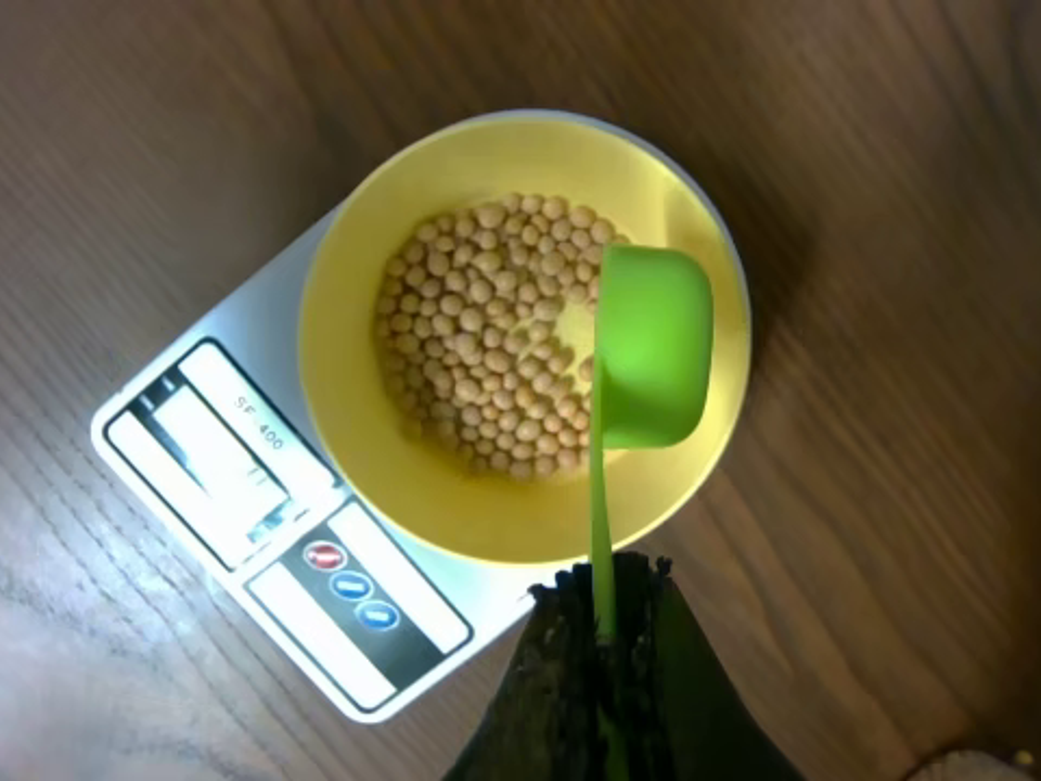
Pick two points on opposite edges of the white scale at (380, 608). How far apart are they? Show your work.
Real span ≈ 15.1 cm
Edges: (203, 319), (478, 649)
Span in pixels = √((478 - 203)² + (649 - 319)²) = 430 px
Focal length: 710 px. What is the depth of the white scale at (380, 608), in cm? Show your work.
Distance from the camera = focal length · real span / span in pixels = 710 · 15.1 / 430 = 24.9 cm
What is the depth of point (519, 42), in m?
0.259
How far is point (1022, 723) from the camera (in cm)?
30.6
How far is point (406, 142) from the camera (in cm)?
25.9
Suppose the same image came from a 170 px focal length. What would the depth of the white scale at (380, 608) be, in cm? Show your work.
Distance from the camera = focal length · real span / span in pixels = 170 · 15.1 / 430 = 6.0 cm
